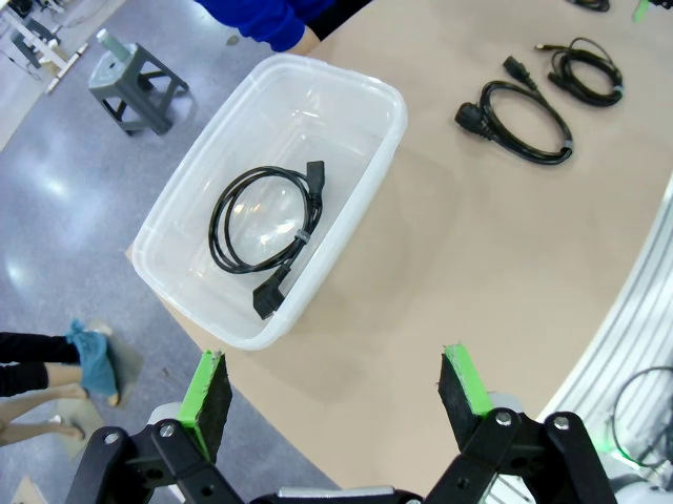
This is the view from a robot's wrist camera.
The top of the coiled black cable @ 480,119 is 3.4 centimeters above the table.
